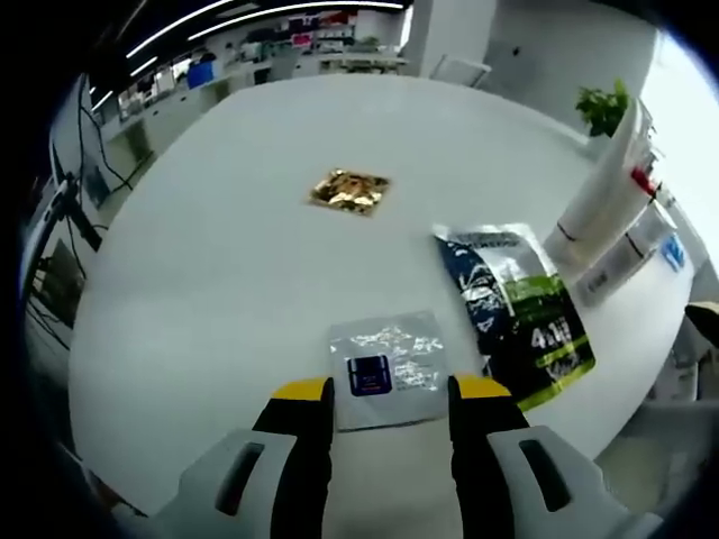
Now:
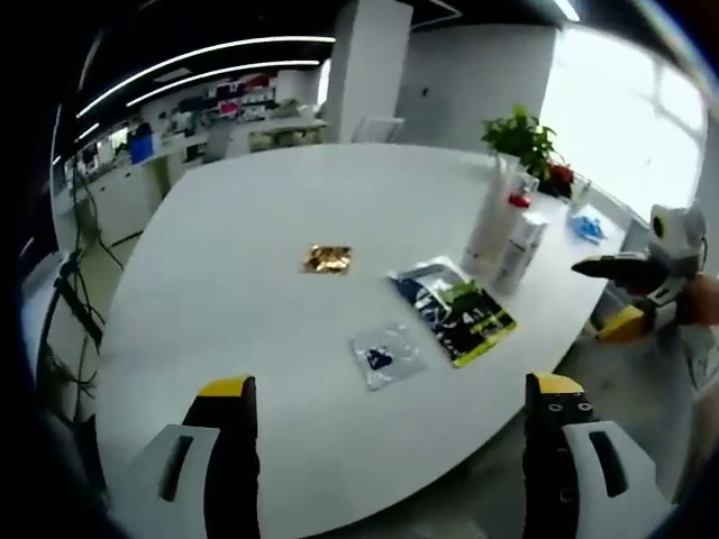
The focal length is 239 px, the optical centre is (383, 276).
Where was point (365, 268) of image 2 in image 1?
[401, 214]
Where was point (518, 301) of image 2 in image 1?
[603, 324]
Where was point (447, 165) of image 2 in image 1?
[535, 123]
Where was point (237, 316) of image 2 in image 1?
[204, 256]
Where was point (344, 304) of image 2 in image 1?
[347, 265]
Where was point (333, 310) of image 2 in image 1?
[326, 271]
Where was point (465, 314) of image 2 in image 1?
[536, 332]
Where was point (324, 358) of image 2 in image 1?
[283, 351]
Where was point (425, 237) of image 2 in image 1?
[501, 191]
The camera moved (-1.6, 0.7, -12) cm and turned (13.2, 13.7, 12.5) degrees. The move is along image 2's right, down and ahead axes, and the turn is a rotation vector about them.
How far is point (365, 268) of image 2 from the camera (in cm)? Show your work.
In image 1: (401, 214)
Lens distortion: small
Corrected for the turn = (401, 214) rotated by (-13.2, -13.7, -12.5) degrees = (336, 274)
Parallax in x = 336 − 365 = -29 px
Pixels from centre = 336 − 383 = -47 px
Depth = (focal length × move right − pixels from centre × move ahead) / parallax = (239 × (-1.6) − (-47) × (-12)) / (-29) = (-382.4 − 564) / (-29) = -946.4 / (-29) = 32.6 cm
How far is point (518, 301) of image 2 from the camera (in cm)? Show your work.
In image 1: (603, 324)
Lens distortion: too large to triangulate
Estimated depth ≈ 31.7 cm
